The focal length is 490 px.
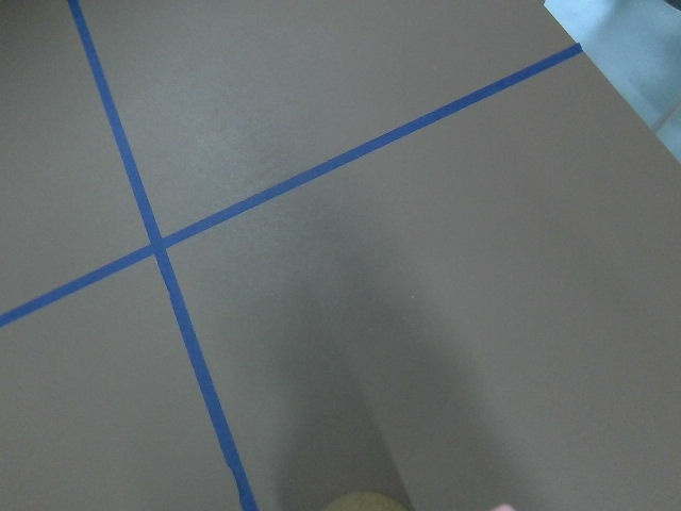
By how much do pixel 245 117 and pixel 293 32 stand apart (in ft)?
0.332

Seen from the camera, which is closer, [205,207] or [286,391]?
[286,391]

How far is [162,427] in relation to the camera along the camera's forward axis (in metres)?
0.356

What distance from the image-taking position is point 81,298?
1.302ft

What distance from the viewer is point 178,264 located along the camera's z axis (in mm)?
398

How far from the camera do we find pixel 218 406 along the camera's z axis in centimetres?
35.7

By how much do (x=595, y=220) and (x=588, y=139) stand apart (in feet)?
0.234

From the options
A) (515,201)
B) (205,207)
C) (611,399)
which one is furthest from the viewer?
(205,207)

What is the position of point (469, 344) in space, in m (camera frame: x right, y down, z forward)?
(0.092, 0.065, 0.354)

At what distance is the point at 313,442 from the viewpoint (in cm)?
34.2

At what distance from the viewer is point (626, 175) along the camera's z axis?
38.5 cm

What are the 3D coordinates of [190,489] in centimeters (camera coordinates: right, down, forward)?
(-10.4, 16.2, 33.9)

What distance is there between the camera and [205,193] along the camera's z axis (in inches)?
16.46

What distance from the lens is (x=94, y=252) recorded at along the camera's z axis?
40.9cm

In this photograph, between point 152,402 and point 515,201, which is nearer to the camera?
point 152,402

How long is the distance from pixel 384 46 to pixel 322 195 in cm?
15.9

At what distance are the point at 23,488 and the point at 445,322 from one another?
32.7 cm

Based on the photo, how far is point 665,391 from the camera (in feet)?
1.083

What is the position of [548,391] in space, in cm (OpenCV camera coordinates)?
(14.2, 9.4, 33.8)

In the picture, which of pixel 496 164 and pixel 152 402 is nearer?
pixel 152 402

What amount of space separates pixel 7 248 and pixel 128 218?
0.108 m

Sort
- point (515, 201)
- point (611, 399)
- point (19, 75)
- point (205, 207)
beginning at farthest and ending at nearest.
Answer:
point (19, 75), point (205, 207), point (515, 201), point (611, 399)

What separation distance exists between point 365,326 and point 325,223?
0.090 metres
